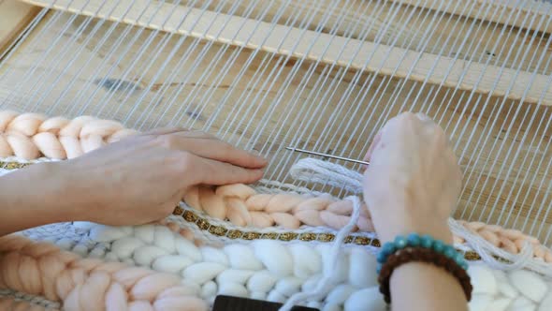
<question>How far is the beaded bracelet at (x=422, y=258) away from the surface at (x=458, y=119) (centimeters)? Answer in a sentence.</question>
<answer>The beaded bracelet at (x=422, y=258) and the surface at (x=458, y=119) sit about 33.9 centimeters from each other.</answer>
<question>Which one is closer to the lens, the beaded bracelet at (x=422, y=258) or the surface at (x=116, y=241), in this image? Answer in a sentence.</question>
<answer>Comparing the beaded bracelet at (x=422, y=258) and the surface at (x=116, y=241), the smaller distance from the camera belongs to the beaded bracelet at (x=422, y=258).</answer>
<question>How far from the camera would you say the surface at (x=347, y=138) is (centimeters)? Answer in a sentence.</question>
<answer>The surface at (x=347, y=138) lies at roughly 98.9 centimeters from the camera.</answer>
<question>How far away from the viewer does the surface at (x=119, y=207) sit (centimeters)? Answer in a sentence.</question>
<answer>Seen from the camera, the surface at (x=119, y=207) lies at a depth of 81.3 centimeters.</answer>
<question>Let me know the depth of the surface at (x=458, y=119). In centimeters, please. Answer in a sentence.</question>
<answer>The picture puts the surface at (x=458, y=119) at a depth of 100.8 centimeters.</answer>
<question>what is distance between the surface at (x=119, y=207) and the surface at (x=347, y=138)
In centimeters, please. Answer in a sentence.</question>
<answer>distance from the surface at (x=119, y=207) to the surface at (x=347, y=138) is roughly 28.8 centimeters</answer>
